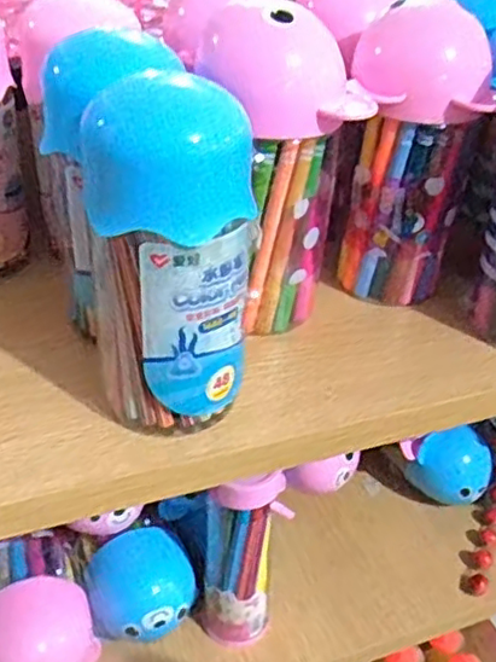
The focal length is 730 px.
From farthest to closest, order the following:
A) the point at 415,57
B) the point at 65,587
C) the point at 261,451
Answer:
1. the point at 65,587
2. the point at 415,57
3. the point at 261,451

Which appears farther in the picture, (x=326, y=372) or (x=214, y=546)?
(x=214, y=546)

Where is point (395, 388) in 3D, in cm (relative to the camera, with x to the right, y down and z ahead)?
(9.1, 3.5, 44.7)

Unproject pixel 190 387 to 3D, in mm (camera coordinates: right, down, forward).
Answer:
(-30, 29, 378)

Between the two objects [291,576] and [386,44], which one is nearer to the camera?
[386,44]

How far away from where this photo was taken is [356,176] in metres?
0.48

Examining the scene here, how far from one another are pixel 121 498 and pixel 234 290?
0.12 metres

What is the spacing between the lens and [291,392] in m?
0.44

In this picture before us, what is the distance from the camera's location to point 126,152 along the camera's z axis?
0.33 metres

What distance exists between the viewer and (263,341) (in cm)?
47.8

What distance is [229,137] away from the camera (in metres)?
0.34

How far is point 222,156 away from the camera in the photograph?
33.7 cm

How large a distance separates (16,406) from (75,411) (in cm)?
3.4

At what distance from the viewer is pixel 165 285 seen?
1.126 feet

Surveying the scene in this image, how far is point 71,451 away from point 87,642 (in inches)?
7.46

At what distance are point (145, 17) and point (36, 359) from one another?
290 mm

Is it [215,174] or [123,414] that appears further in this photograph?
[123,414]

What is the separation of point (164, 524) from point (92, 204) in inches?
12.17

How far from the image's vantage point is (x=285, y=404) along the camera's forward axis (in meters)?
0.43

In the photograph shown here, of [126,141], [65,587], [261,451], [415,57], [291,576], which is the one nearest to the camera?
[126,141]

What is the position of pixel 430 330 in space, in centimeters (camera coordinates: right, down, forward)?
(12.7, 0.0, 50.2)

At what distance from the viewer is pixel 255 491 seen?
19.04 inches

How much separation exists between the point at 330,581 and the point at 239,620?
0.10 meters
